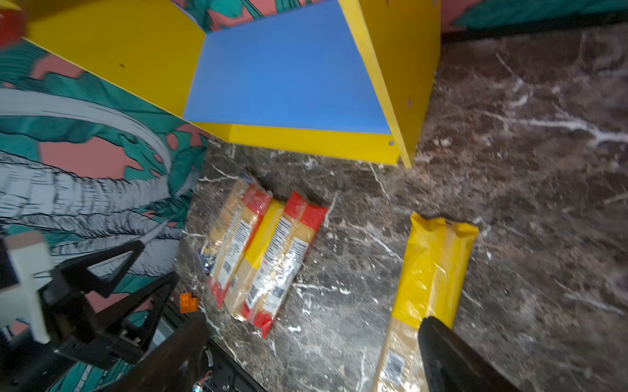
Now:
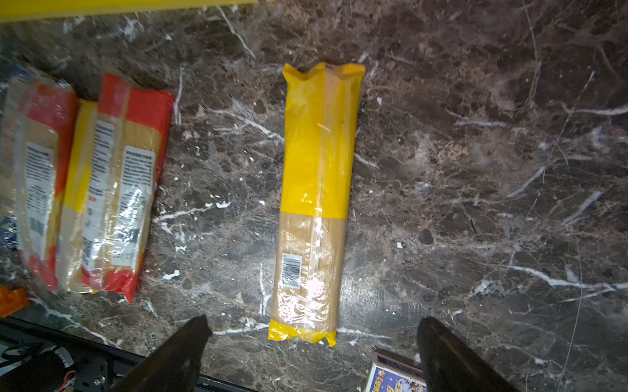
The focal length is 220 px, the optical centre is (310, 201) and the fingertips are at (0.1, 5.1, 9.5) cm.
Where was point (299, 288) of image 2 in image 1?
[398, 385]
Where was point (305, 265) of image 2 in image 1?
[407, 368]
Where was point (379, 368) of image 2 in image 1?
out of view
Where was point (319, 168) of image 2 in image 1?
[431, 296]
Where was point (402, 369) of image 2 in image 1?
out of view
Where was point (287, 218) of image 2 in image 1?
[398, 324]
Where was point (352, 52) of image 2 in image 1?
[468, 214]
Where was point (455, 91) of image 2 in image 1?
[565, 268]
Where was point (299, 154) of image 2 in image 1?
[415, 279]
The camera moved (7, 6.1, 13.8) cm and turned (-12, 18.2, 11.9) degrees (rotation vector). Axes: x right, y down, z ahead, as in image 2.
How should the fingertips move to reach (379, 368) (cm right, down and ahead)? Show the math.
Match in image 1: out of view, so can't triangulate
Depth by eye ≈ 25.9 cm
Right of the camera ≈ 8.1 cm
Down from the camera ≈ 18.3 cm
Offset = (right, down, depth) − fingertips = (8.1, 18.3, 25.9) − (0.1, 5.1, 9.5) = (8.0, 13.2, 16.4) cm
If I closed now, would that point be between the fingertips? no
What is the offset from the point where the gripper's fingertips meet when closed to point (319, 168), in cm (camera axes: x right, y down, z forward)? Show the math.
Match in image 1: (431, 296)
Lens distortion: small, but non-square pixels can throw off triangulation
Depth by eye ≈ 24.0 cm
Right of the camera ≈ 0.9 cm
Down from the camera ≈ -3.4 cm
Offset = (right, down, depth) − fingertips = (0.9, -3.4, 24.0) − (0.1, 5.1, 9.5) = (0.8, -8.5, 14.5) cm
If I closed now, would that point be between the fingertips? no
